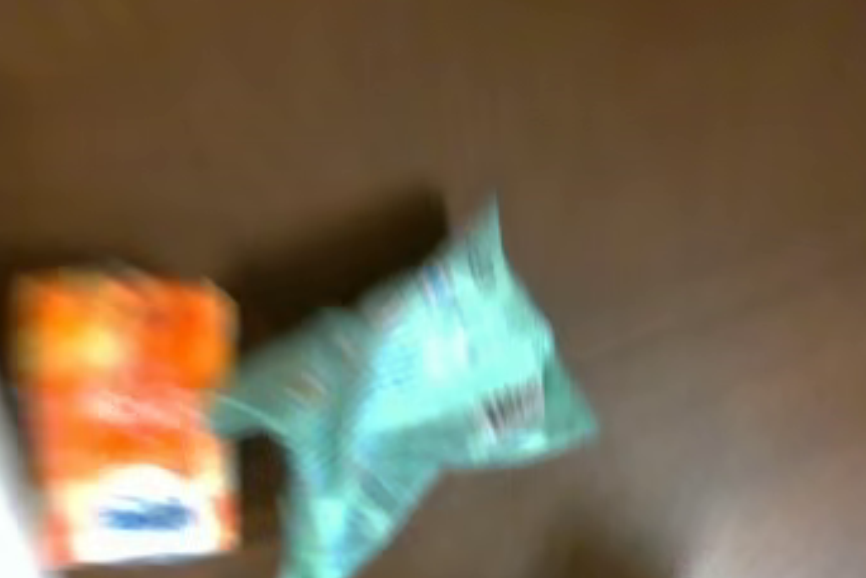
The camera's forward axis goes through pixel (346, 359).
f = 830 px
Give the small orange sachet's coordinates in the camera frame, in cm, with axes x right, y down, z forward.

(-5.7, -0.6, 21.5)

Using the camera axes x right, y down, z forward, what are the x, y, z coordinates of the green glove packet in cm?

(1.9, 0.8, 23.3)

